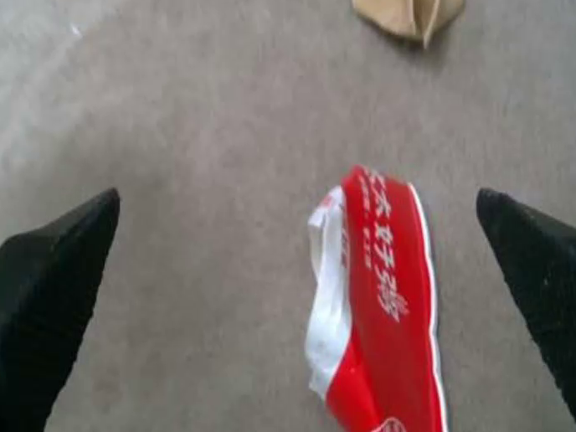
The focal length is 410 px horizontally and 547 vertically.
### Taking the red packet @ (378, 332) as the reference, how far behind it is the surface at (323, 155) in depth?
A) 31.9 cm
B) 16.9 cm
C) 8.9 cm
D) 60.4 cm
C) 8.9 cm

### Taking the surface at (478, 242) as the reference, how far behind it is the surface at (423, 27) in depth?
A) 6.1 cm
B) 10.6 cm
A) 6.1 cm

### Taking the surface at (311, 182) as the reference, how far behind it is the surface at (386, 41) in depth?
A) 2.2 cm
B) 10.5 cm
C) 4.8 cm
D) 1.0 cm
C) 4.8 cm

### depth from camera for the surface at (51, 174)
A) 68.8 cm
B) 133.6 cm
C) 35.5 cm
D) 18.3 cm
C) 35.5 cm

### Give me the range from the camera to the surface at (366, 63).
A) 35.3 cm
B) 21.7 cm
A) 35.3 cm

